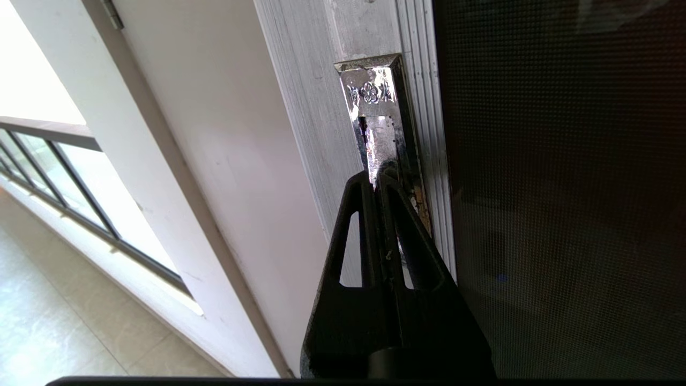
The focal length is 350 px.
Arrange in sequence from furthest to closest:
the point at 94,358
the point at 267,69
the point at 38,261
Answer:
the point at 38,261 → the point at 94,358 → the point at 267,69

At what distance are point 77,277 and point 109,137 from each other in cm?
260.7

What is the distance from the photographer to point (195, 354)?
72.22 inches

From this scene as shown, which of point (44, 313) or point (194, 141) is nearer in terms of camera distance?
point (194, 141)

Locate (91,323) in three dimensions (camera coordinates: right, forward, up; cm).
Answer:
(-165.2, 227.9, -82.8)

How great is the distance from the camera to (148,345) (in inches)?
78.02

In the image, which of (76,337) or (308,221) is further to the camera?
(76,337)

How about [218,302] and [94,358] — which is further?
[94,358]

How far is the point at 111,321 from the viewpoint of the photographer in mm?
2235

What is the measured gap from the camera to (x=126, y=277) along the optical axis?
2.152 meters

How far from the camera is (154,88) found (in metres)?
0.657

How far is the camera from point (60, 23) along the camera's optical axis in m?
0.687

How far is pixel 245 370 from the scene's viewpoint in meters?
1.336

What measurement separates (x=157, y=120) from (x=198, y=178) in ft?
0.458

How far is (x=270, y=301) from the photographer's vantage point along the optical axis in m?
0.881

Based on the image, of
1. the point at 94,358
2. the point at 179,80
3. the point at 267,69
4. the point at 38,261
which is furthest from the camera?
the point at 38,261

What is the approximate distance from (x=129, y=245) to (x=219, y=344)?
95.7 cm

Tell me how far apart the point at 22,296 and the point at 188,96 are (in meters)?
3.330

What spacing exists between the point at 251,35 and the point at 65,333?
8.967 feet

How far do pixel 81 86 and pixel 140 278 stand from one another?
4.446 feet

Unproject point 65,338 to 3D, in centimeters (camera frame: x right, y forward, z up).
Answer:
(-178.0, 222.8, -90.0)

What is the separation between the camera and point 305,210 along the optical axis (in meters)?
0.555

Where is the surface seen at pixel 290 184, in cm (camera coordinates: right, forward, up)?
(-8.2, 54.0, 2.0)
